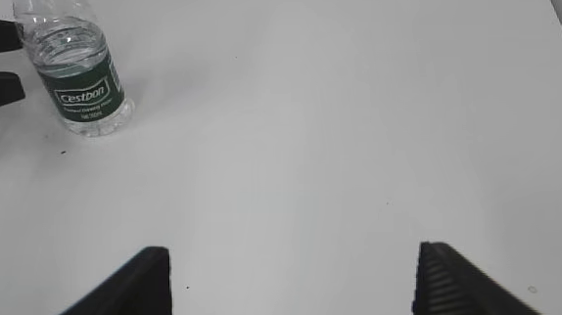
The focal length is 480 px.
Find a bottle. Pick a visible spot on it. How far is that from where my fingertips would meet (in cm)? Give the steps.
Where the fingertips would meet: pixel (297, 280), depth ≈ 12.1 cm
Bottle: pixel (63, 40), depth ≈ 36.3 cm
Forward = object depth - fingertip depth = 36.3 - 12.1 = 24.2 cm
Right of the fingertips ≈ -17.8 cm
Down from the fingertips ≈ -13.0 cm
Distance = sqrt(forward^2 + right^2 + down^2) = sqrt(24.2^2 + (-17.8)^2 + (-13.0)^2) = 32.7 cm
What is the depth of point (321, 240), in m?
0.387
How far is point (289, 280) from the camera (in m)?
0.365
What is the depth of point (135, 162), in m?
0.424
